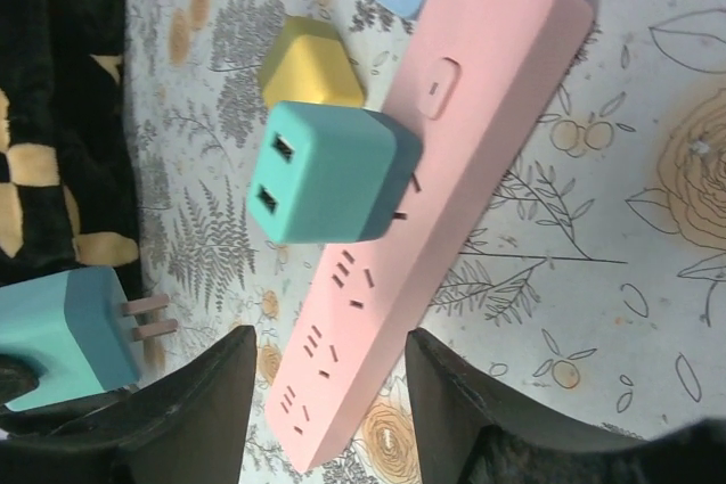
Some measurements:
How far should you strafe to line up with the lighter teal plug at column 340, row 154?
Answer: 0.3 cm to the right
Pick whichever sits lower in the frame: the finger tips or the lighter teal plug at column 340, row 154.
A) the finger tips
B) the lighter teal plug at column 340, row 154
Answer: A) the finger tips
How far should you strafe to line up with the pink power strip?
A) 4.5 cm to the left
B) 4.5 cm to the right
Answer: B) 4.5 cm to the right
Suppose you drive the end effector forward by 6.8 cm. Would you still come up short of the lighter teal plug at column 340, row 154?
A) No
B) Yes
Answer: A) No
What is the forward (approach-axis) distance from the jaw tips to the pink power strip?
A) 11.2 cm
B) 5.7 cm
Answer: B) 5.7 cm
